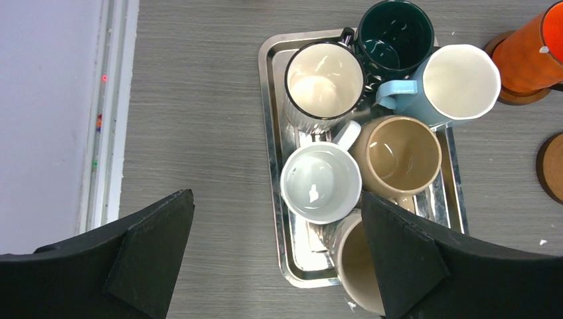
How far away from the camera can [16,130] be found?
1.092ft

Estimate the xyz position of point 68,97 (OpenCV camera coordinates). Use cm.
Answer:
(-30.4, -9.2, 40.7)

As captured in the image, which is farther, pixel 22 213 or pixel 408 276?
pixel 22 213

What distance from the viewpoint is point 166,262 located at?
116mm

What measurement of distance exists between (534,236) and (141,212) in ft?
1.65

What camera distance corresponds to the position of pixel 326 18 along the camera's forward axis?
0.42m

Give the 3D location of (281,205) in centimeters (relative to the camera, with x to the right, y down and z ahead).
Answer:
(0.0, 5.9, 39.2)

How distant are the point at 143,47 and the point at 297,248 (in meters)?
0.36

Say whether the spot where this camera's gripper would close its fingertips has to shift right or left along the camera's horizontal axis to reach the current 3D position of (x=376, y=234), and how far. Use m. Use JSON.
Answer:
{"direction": "right", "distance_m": 0.045}

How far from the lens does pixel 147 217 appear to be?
10.2 cm

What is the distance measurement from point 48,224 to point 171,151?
0.608 ft

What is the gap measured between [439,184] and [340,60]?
0.22m

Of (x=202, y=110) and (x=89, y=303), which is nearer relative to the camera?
(x=89, y=303)

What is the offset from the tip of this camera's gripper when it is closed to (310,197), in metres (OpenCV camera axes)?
(0.041, 0.031, 0.234)

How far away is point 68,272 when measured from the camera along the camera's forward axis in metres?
0.06

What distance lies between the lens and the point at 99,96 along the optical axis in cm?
45.0

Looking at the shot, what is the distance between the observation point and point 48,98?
0.37 m

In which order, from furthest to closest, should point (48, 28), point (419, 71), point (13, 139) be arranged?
point (48, 28)
point (13, 139)
point (419, 71)

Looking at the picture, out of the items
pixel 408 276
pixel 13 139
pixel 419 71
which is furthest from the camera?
pixel 13 139

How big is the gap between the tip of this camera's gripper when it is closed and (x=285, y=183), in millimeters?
172

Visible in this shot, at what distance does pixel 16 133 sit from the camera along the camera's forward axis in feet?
1.09

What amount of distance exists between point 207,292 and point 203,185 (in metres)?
0.14

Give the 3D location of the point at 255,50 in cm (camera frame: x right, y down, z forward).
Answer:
(-3.7, -16.0, 41.5)

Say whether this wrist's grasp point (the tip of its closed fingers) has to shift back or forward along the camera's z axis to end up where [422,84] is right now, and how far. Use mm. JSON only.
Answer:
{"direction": "forward", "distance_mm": 147}

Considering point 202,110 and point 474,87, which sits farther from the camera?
point 202,110

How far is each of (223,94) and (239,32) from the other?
96 mm

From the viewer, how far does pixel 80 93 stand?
16.90 inches
